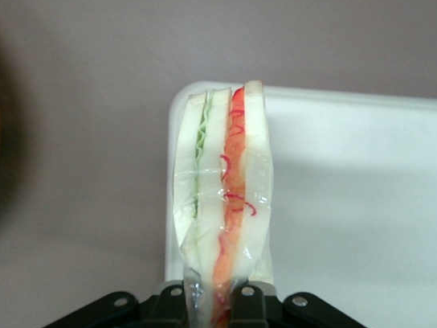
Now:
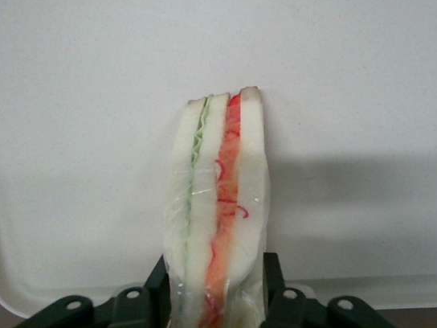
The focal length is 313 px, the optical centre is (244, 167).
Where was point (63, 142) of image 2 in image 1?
hidden
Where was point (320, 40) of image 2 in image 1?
[423, 193]
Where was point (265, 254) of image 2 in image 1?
on the gripper
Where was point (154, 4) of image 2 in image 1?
[322, 153]
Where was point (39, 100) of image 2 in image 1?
hidden
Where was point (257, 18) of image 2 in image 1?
[386, 173]
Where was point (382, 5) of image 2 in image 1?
out of view
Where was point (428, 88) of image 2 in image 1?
out of view
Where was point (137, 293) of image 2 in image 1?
on the gripper
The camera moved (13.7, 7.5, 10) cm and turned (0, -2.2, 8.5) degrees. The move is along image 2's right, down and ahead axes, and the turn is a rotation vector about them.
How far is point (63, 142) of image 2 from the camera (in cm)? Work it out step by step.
Match in image 1: hidden, so can't triangulate
Depth ~ 21.1 cm
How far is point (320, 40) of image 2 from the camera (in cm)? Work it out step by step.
Match in image 1: (423, 193)
Lens distortion: small
With the camera's turn undone = (423, 193) rotated by (0, 2.2, -8.5) degrees = (441, 165)
Shift in y = 165 - 40 = 125 px
Pixels from centre = 165 - 167 = -2 px
Depth = (focal length * move down - pixels from centre * move ahead) / shift = (313 * 7.5 - (-2) * 10) / 125 = (2347.5 - (-20)) / 125 = 2367.5 / 125 = 18.9 cm
